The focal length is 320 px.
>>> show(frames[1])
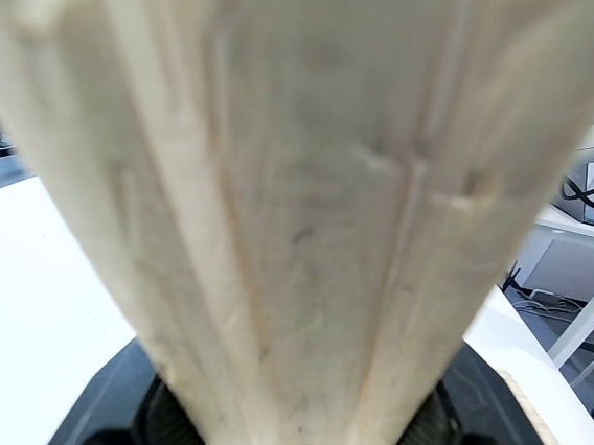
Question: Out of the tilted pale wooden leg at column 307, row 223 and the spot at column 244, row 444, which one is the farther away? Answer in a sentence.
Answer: That's the spot at column 244, row 444.

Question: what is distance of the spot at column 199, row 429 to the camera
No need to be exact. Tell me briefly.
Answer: 6 cm or so.

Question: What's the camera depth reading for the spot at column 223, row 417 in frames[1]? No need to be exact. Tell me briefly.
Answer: Roughly 6 cm.

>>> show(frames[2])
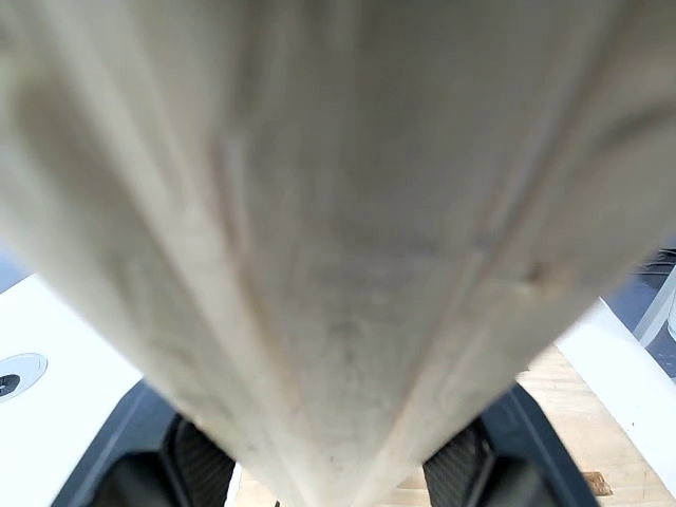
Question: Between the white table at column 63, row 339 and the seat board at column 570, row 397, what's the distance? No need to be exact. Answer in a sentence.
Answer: I get 43 cm.

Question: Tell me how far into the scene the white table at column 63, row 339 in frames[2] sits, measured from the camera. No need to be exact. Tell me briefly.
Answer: About 32 cm from the camera.

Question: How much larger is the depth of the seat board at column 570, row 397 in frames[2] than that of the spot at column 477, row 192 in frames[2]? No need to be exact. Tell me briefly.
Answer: Roughly 14 cm.

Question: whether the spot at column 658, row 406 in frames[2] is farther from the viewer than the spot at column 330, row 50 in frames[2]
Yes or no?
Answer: Yes

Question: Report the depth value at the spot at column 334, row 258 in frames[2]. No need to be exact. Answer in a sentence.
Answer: It's about 4 cm away.

